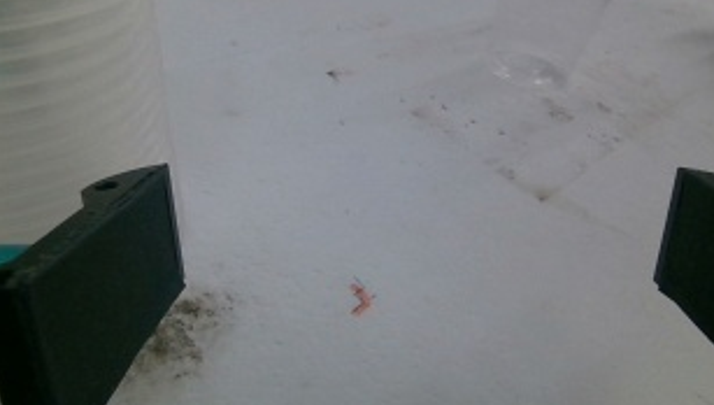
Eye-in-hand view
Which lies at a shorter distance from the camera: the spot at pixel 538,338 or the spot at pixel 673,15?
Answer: The spot at pixel 538,338.
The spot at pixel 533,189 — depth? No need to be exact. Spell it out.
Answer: Twenty centimetres.
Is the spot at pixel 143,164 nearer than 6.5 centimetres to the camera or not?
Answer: Nope.
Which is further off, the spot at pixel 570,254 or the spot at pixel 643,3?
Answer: The spot at pixel 643,3.
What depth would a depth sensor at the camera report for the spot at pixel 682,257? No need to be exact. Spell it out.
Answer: Nine centimetres.
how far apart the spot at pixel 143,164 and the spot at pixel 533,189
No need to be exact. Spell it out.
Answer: Fourteen centimetres.
